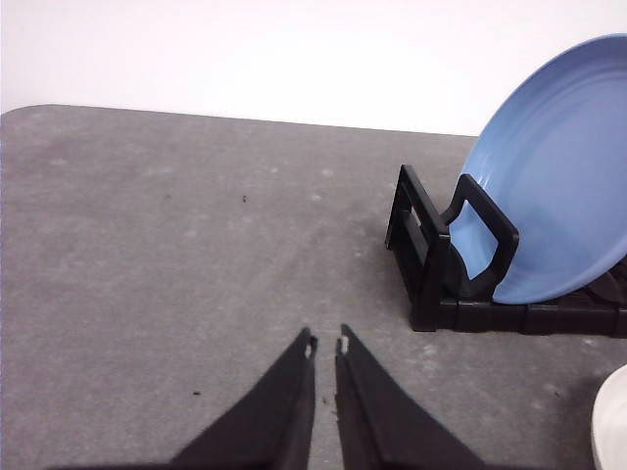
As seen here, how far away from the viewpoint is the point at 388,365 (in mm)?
285

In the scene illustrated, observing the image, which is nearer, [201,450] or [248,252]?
[201,450]

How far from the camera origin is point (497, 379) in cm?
28.5

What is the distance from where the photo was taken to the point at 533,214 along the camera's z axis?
1.148 ft

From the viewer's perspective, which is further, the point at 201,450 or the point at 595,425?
the point at 595,425

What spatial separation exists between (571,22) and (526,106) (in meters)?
0.39

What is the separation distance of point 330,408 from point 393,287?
0.433ft

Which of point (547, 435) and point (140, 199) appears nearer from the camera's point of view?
point (547, 435)

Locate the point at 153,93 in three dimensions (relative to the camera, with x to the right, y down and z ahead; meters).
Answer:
(-0.268, -0.218, 0.693)

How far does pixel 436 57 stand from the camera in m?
0.68

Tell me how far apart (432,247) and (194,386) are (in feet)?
0.55

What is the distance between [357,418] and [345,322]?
235 millimetres

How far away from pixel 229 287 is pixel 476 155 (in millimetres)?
253

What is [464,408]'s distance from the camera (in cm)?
26.3

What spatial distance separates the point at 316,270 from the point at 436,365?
12.4 centimetres

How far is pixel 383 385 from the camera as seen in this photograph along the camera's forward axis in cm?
9.2

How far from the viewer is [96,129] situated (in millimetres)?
605

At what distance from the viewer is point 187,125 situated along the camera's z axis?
656 millimetres

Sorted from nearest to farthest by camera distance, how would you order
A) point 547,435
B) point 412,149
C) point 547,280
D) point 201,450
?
1. point 201,450
2. point 547,435
3. point 547,280
4. point 412,149

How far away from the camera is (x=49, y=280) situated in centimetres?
32.5

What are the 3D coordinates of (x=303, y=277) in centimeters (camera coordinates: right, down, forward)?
(-1.9, 3.5, 35.8)

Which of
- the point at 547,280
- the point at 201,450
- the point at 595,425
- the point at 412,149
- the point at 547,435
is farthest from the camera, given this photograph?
the point at 412,149

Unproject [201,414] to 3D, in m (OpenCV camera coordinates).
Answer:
(-0.067, 0.098, 0.241)
